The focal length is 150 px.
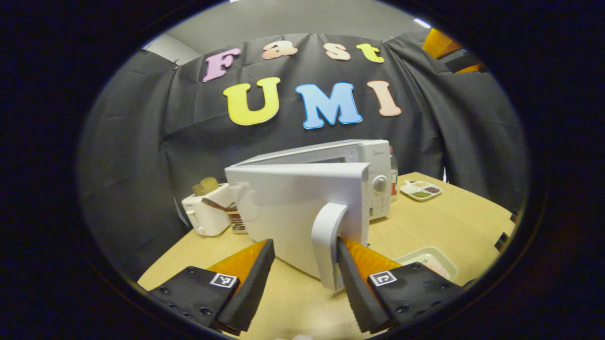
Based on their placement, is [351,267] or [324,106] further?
[324,106]

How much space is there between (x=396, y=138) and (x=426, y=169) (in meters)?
0.359

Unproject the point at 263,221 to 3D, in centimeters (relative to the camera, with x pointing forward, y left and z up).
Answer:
(26.5, 7.1, -10.5)

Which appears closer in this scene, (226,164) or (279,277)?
(279,277)

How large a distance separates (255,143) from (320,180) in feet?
2.349

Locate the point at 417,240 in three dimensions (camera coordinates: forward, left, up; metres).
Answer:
(0.267, -0.302, -0.203)

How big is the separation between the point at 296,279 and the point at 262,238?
13.6cm

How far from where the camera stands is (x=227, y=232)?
0.479m

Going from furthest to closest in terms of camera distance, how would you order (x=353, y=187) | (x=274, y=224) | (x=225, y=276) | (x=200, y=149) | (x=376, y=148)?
(x=200, y=149) > (x=376, y=148) > (x=274, y=224) > (x=353, y=187) > (x=225, y=276)

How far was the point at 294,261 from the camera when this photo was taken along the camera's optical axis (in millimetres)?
250

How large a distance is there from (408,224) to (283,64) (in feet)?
3.742

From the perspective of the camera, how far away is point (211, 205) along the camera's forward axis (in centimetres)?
40.1

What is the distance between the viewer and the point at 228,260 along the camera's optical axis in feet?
0.288

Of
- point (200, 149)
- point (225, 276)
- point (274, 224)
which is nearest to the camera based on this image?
point (225, 276)

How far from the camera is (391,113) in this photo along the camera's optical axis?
2.554 ft

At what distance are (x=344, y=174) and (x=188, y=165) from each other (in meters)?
0.925

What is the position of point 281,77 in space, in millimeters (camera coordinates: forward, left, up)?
(755, 124, 665)

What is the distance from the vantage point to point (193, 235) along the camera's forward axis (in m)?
0.438

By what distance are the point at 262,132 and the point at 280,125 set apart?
0.110m

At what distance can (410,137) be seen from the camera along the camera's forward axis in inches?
30.69

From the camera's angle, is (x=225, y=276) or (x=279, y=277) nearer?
(x=225, y=276)

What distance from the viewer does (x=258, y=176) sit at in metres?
0.225

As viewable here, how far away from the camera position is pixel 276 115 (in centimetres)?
78.6
